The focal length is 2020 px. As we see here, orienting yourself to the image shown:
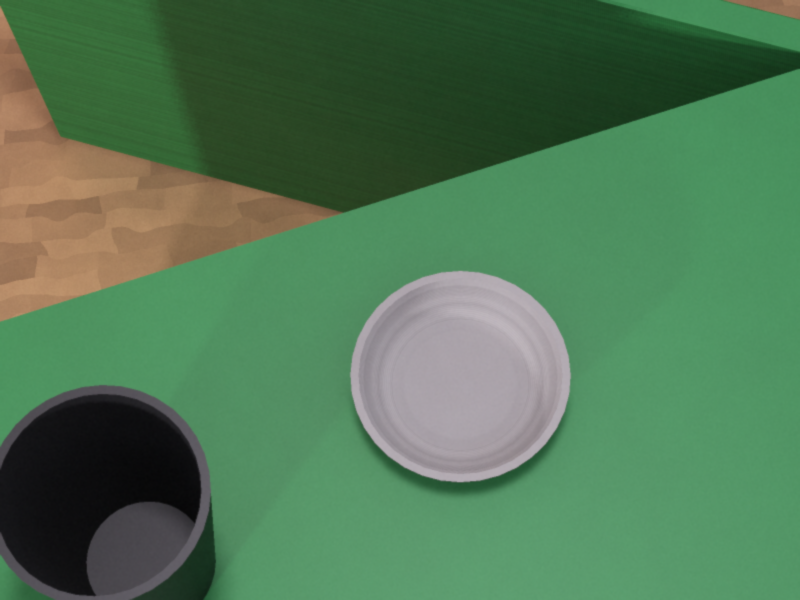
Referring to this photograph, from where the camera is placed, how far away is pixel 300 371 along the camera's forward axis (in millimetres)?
773

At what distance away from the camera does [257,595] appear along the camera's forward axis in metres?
0.745

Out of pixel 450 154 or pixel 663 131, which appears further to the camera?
pixel 450 154

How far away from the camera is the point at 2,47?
1187 millimetres

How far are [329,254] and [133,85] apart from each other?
30.7 cm

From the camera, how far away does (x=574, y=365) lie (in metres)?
0.771

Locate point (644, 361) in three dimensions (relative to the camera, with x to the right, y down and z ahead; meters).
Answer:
(0.093, 0.023, 0.771)

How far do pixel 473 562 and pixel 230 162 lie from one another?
431 mm

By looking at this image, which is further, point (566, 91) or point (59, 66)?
point (59, 66)

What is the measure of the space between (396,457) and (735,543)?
0.425 ft

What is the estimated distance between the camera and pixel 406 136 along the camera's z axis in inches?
39.91

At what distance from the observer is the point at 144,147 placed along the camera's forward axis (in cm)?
114.1

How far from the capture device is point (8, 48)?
1.187 m

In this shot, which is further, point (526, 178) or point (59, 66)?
point (59, 66)

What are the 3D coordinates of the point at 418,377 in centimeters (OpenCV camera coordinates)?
(0.7, 2.9, 76.6)

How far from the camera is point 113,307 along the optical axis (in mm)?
783

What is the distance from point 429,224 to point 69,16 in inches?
11.47
